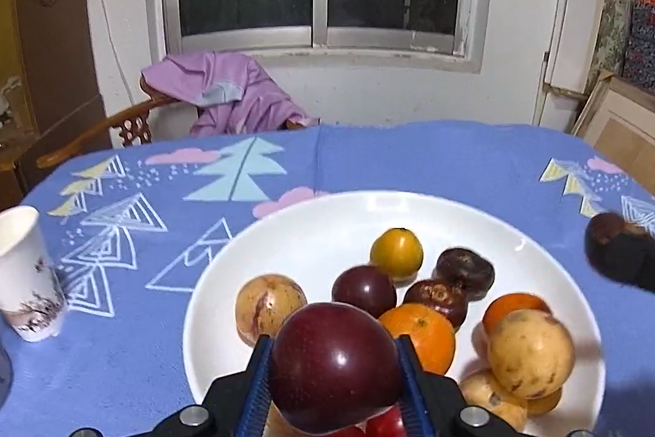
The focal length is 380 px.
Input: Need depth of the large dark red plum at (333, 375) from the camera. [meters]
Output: ~0.094 meters
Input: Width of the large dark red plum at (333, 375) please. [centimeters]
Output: ~3.8 centimeters
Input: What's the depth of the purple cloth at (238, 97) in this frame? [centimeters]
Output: ~88.6 centimeters
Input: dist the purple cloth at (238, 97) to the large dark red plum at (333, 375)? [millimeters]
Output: ~934 millimeters
